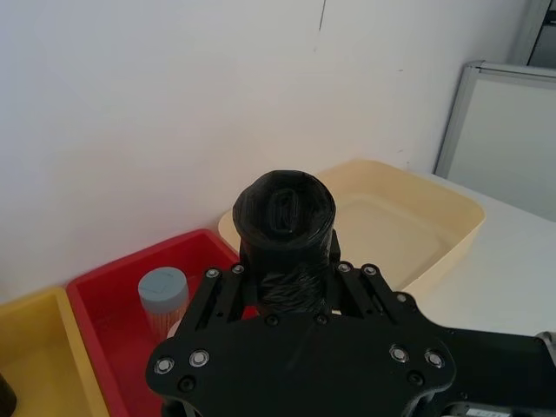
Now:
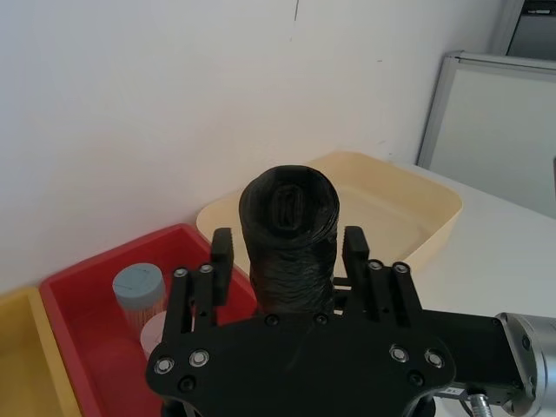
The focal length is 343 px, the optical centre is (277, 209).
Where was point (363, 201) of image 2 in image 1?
[381, 209]
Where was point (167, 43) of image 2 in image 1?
[196, 53]
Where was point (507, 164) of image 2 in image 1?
[529, 175]
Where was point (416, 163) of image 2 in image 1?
[434, 172]
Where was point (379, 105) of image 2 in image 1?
[398, 114]
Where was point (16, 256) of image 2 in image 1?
[47, 257]
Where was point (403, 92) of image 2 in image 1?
[423, 101]
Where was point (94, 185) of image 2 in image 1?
[122, 189]
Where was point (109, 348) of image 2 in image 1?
[132, 350]
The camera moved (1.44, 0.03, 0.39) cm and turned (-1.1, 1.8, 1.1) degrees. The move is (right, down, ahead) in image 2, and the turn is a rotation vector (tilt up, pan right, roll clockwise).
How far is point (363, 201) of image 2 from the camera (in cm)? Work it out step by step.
Same point in image 1: (381, 209)
Lens distortion: small
With the camera's turn undone = (381, 209) rotated by (1.1, -1.8, -1.1) degrees = (369, 201)
Disparity in x = 369 - 363 = 6 px, too small to triangulate
Depth ≈ 66.4 cm
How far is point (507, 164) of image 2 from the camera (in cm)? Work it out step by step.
Same point in image 1: (529, 175)
Lens distortion: small
With the camera's turn undone = (529, 175) rotated by (1.1, -1.8, -1.1) degrees = (513, 165)
Disparity in x = 513 - 507 = 6 px, too small to triangulate
Depth ≈ 72.4 cm
